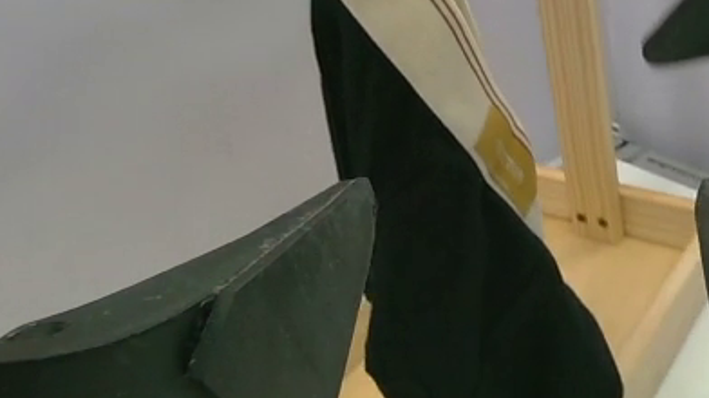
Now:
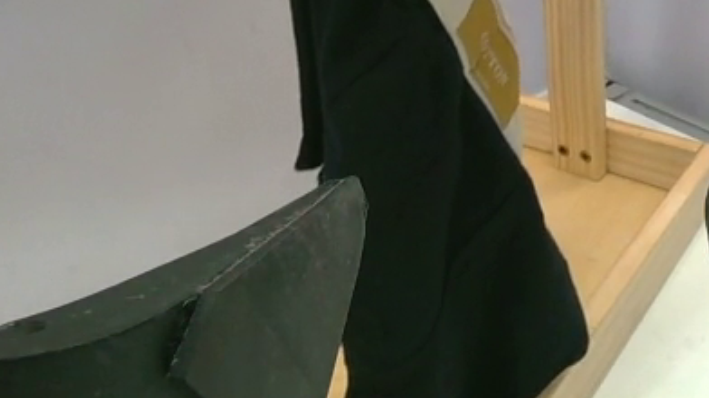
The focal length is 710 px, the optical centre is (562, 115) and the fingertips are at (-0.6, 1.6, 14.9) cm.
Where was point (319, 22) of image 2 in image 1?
[356, 154]
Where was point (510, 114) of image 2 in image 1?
[530, 204]
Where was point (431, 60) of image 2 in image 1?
[453, 175]
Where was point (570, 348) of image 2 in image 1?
[606, 396]
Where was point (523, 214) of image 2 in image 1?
[549, 287]
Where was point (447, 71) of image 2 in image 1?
[468, 181]
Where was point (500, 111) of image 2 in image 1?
[519, 203]
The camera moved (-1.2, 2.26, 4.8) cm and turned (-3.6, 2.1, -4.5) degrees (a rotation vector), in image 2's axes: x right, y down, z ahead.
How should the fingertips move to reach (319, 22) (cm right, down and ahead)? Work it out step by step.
In image 1: (356, 154)
Lens distortion: small
Without the rotation = (356, 154) rotated by (3.6, -2.1, 4.5) degrees = (327, 92)
Parallax in y = 92 - 22 = 70 px
Pixels from centre = 92 - 115 = -23 px
Depth = (focal length × move down - pixels from centre × move ahead) / parallax = (710 × 2.26 - (-23) × 4.8) / 70 = (1604.6 - (-110.4)) / 70 = 1715 / 70 = 24.5 cm
Right of the camera = (x - centre x) × depth / focal length = (319 - 562) × 24.5 / 710 = -8.4 cm
Down from the camera = (y - centre y) × depth / focal length = (22 - 115) × 24.5 / 710 = -3.2 cm
Offset = (right, down, depth) - fingertips = (-8.4, -3.2, 24.5) - (-0.6, 1.6, 14.9) = (-7.8, -4.8, 9.6) cm
Is that point where the fingertips would close? no
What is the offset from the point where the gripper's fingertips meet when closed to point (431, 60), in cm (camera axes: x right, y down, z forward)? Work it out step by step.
In image 1: (453, 175)
Lens distortion: small
Without the rotation = (453, 175) rotated by (3.6, -2.1, 4.5) degrees = (424, 121)
Parallax in y = 121 - 60 = 61 px
Pixels from centre = 121 - 115 = 6 px
Depth = (focal length × move down - pixels from centre × move ahead) / parallax = (710 × 2.26 - 6 × 4.8) / 61 = (1604.6 - 28.8) / 61 = 1575.8 / 61 = 25.8 cm
Right of the camera = (x - centre x) × depth / focal length = (431 - 562) × 25.8 / 710 = -4.8 cm
Down from the camera = (y - centre y) × depth / focal length = (60 - 115) × 25.8 / 710 = -2.0 cm
Offset = (right, down, depth) - fingertips = (-4.8, -2.0, 25.8) - (-0.6, 1.6, 14.9) = (-4.2, -3.6, 10.9) cm
Is that point where the fingertips would close? no
